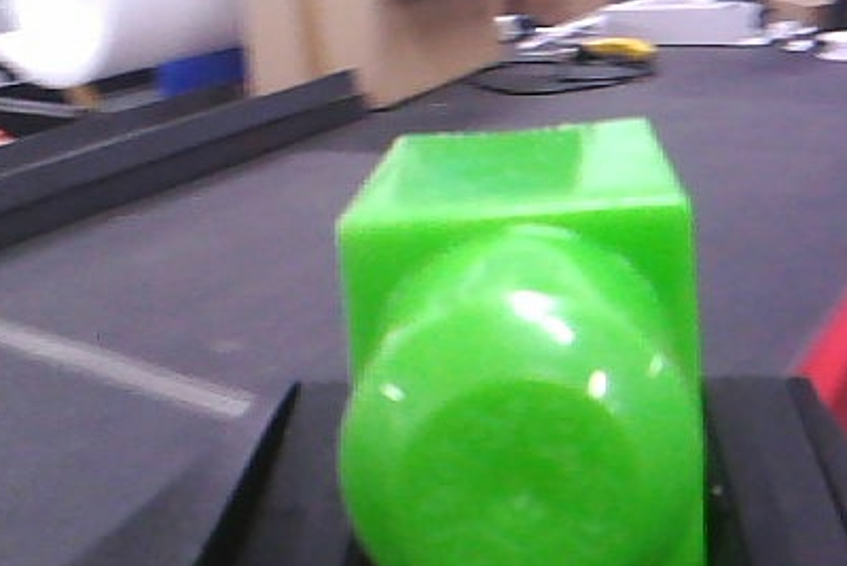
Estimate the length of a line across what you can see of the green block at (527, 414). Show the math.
Real size ≈ 2.8 cm
Opposite edges: (347, 418), (700, 412)
Size in the image = √((700 − 347)² + (418 − 412)²) = 353 px
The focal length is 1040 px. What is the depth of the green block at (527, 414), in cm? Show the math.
Distance from the camera = focal length × real size / size in the image = 1040 × 2.8 / 353 = 8.2 cm
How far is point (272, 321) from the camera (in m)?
0.91
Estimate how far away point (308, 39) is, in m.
1.69
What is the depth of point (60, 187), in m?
1.20
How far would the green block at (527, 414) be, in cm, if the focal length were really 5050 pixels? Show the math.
Distance from the camera = focal length × real size / size in the image = 5050 × 2.8 / 353 = 40.1 cm
